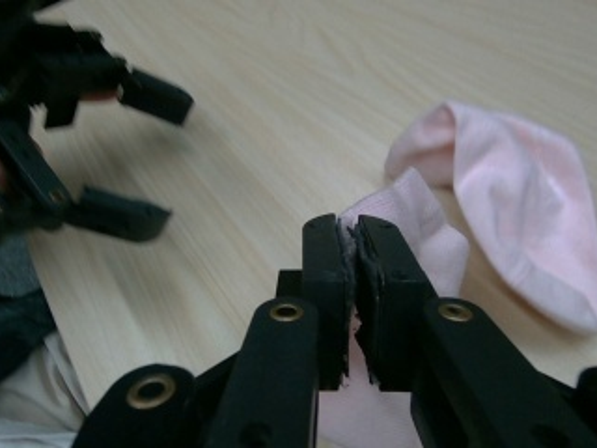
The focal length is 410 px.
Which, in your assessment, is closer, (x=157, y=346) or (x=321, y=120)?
(x=157, y=346)

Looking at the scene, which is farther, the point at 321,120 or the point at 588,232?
the point at 321,120

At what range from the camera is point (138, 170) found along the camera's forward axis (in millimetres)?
268

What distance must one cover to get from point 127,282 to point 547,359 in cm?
20.9

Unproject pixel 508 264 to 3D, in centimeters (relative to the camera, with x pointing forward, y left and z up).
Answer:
(16.2, -8.6, -1.6)

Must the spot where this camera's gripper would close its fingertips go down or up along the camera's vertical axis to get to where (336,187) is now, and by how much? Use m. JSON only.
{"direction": "up", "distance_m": 0.028}

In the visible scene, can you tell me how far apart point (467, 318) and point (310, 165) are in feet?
0.62

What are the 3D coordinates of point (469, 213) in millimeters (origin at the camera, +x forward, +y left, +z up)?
(177, -76, 5)

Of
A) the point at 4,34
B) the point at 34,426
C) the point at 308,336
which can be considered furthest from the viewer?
the point at 34,426

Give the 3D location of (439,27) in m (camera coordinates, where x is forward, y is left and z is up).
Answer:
(0.305, -0.108, 0.151)

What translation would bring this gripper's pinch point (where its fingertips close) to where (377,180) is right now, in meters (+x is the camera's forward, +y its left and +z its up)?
(0.124, -0.034, 0.032)

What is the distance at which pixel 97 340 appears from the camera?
0.21 m

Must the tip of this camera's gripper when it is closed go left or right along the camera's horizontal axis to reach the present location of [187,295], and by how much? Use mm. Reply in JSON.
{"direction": "left", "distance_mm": 70}

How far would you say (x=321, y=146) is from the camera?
0.26 m

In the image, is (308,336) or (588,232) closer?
(308,336)

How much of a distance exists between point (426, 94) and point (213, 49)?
0.579 feet

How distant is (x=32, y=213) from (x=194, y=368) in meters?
0.10

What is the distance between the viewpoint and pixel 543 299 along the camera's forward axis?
0.521ft

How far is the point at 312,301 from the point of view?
0.08m

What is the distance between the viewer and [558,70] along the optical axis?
0.865ft

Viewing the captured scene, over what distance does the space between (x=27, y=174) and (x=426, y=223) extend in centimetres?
16.3

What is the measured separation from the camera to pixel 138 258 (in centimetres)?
23.1

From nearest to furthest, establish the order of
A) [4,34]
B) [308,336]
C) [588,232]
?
[308,336], [4,34], [588,232]

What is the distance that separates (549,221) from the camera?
0.649ft

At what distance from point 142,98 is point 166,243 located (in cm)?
9.3

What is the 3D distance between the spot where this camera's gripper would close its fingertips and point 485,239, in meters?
0.09

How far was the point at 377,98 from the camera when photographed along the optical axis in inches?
10.72
